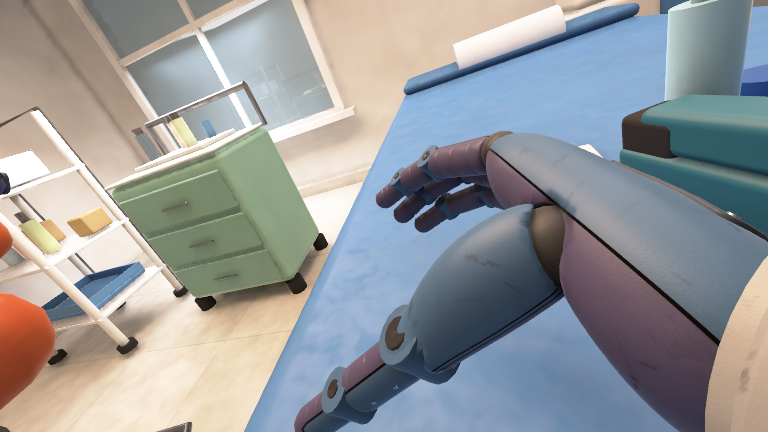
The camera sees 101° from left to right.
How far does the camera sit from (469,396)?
21.4 centimetres

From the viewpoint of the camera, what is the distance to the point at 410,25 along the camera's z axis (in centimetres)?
235.5

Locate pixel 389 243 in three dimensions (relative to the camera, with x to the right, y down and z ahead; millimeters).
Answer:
(7, 36, 420)

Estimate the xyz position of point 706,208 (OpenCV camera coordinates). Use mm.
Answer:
(68, -2, 67)

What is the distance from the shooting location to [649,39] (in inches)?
34.37

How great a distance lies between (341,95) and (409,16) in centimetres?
78.3

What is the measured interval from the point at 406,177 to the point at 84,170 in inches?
90.79

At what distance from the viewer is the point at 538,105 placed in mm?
708

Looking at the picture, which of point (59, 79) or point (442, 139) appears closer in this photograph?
point (442, 139)

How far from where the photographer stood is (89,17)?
2.531 metres

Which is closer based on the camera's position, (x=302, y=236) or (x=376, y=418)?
(x=376, y=418)

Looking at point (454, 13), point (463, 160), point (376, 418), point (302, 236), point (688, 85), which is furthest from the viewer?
point (454, 13)

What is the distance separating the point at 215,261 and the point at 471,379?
1.740 metres

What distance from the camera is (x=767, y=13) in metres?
0.711

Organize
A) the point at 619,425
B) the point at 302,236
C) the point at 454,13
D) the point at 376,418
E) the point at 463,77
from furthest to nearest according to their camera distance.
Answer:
the point at 454,13 → the point at 302,236 → the point at 463,77 → the point at 376,418 → the point at 619,425

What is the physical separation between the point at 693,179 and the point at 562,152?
257mm

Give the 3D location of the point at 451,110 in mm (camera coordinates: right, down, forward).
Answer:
(203, -317, 958)

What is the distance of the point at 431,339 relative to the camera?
0.095 metres

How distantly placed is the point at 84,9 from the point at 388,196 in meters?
3.664

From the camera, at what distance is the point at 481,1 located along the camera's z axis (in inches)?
87.58

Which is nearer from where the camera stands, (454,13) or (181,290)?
(181,290)

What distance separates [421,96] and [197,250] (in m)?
1.348

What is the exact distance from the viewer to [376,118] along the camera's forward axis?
272.7 centimetres
